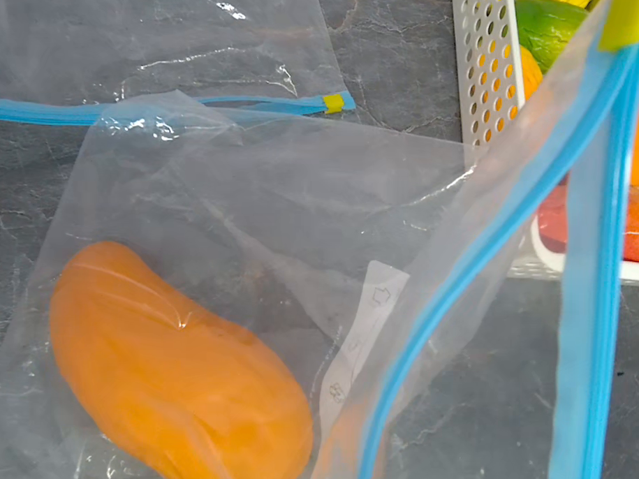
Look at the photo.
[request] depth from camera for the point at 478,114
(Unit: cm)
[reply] about 35cm
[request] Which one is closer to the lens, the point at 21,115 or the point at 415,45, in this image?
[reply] the point at 21,115
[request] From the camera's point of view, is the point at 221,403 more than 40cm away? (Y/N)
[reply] N
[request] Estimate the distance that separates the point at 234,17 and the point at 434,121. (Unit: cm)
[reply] about 17cm
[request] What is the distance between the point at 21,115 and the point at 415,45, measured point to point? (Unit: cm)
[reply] about 29cm
